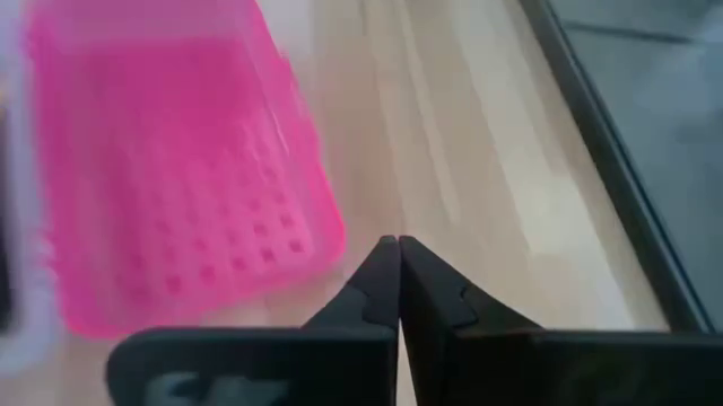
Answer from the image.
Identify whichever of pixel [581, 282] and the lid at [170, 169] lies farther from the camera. When pixel [581, 282] and the lid at [170, 169] are compared by camera distance, the farther is pixel [581, 282].
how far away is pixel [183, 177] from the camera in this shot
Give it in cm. Pixel [183, 177] lies at roughly 21.9 cm from the camera.
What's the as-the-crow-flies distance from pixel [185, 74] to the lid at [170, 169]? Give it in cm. The distance separating pixel [185, 74] and the lid at [170, 169] is roughly 7.4 cm.
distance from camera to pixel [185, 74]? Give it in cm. The depth of pixel [185, 74] is 24.9 cm.
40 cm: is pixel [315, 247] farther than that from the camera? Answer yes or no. no
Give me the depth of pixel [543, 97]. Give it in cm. Pixel [543, 97] has a depth from the camera of 34.7 cm.
